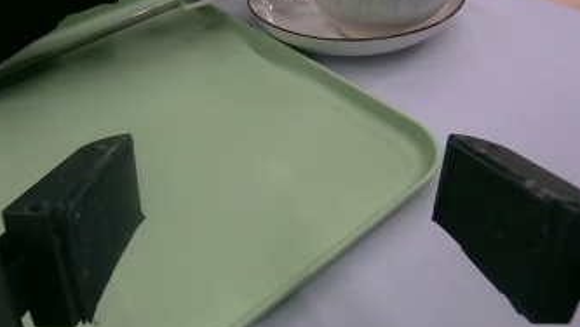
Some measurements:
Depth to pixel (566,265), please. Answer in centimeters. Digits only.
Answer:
7.2
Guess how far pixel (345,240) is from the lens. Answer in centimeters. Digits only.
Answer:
18.7
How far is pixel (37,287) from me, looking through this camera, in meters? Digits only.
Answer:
0.066
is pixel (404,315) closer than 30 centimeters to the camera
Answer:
Yes
